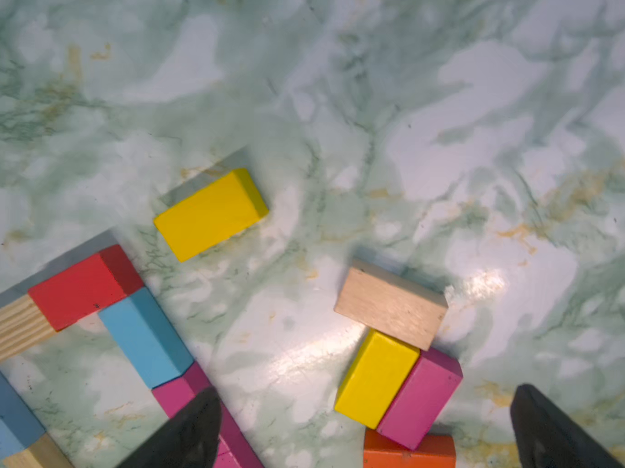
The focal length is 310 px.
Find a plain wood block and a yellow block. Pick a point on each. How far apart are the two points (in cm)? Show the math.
Plain wood block: pixel (383, 300), depth ≈ 17.5 cm
Yellow block: pixel (227, 207), depth ≈ 16.8 cm
Offset in the image plane ≈ 9.9 cm
Depth offset = 17.5 - 16.8 = 0.7 cm
Total distance = √(offset in the image plane² + depth offset²) = √(9.9² + 0.7²) = 9.9 cm
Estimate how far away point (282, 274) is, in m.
0.191
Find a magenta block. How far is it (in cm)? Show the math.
Location: (435, 378)
Edge pixels: (397, 442), (447, 355)
Span in pixels = √((447 - 397)² + (442 - 355)²) = 100 px
Physical span ≈ 6.3 cm
Distance = focal length × physical span / span in pixels = 310 × 6.3 / 100 = 19.5 cm
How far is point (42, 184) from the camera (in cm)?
18.9
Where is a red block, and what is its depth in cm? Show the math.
Location: (102, 279)
Edge pixels: (41, 311), (132, 264)
Span in pixels = √((132 - 41)² + (311 - 264)²) = 102 px
Physical span ≈ 6.4 cm
Distance = focal length × physical span / span in pixels = 310 × 6.4 / 102 = 19.5 cm
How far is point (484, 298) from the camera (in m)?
0.187
